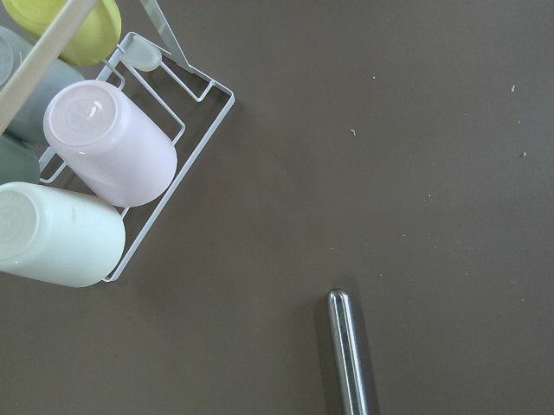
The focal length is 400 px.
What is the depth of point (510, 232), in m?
0.408
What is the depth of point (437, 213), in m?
0.411
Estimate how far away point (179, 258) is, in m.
0.409
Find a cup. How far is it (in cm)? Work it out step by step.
Pixel: (110, 143)
Endpoints: (60, 93), (160, 193)
Size in the image = sqrt((160 - 60)^2 + (193 - 93)^2) = 141 px
Physical size: about 10.0 cm
Distance = focal length * physical size / size in the image = 400 * 10.0 / 141 = 28.4 cm
